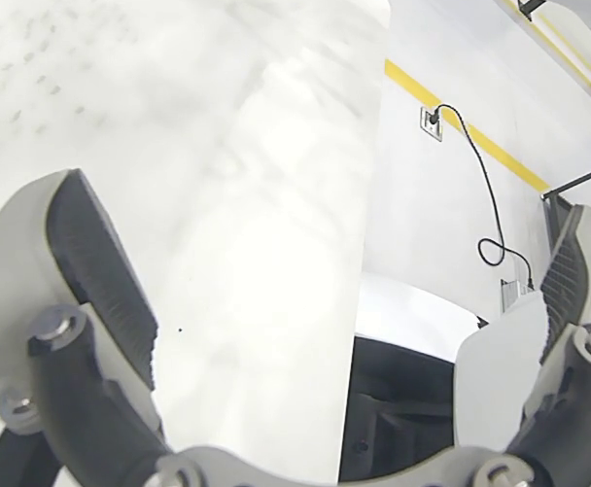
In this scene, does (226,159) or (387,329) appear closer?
(226,159)

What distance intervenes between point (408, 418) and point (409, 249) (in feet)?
2.72

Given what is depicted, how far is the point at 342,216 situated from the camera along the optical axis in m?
0.41

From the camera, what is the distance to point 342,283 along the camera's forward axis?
1.251 feet

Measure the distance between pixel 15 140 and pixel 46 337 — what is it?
23.5 cm

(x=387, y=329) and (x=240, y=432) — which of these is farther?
(x=387, y=329)

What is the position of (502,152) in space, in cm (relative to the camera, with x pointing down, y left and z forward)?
(-44.1, -101.0, 215.0)

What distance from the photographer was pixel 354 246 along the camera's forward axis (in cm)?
40.3

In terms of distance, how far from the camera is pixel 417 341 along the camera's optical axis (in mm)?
845

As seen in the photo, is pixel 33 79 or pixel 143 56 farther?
pixel 143 56

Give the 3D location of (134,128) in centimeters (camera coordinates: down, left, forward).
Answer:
(-7.6, 10.6, 31.2)

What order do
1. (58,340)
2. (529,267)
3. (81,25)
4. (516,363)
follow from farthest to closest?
1. (529,267)
2. (516,363)
3. (81,25)
4. (58,340)

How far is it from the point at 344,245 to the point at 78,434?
33.3cm

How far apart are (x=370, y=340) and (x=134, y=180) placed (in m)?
0.57

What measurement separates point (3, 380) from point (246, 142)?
0.30 m

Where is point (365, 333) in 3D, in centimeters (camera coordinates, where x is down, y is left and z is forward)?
(14.9, -11.6, 78.4)

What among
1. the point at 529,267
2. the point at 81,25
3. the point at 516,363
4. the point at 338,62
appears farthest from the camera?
the point at 529,267

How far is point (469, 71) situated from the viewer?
2275 millimetres

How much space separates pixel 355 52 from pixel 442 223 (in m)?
1.28

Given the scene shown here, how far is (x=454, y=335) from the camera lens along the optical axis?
3.017ft

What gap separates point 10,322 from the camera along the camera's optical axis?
0.08m

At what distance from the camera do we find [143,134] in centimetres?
31.4

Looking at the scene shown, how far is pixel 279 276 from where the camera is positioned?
0.35 metres
